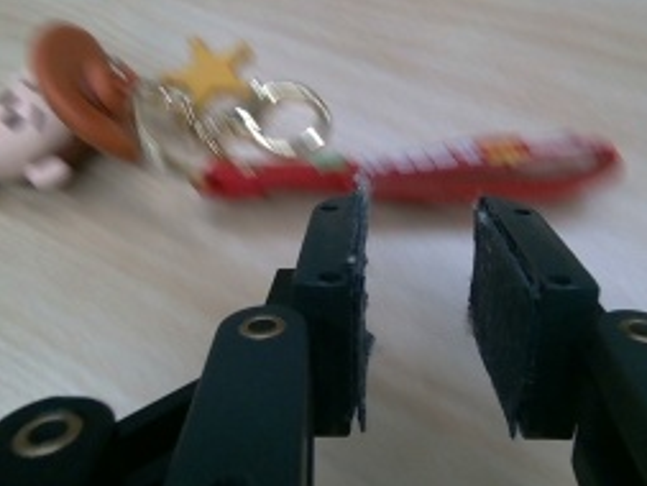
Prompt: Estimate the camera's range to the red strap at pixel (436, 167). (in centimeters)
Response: 15 centimeters

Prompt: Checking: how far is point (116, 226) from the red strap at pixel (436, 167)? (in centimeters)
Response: 9 centimeters

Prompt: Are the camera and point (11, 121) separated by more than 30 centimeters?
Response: no

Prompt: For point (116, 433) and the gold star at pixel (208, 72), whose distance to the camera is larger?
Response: the gold star at pixel (208, 72)

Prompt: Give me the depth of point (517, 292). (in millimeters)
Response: 78 millimeters

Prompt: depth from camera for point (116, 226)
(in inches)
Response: 6 inches

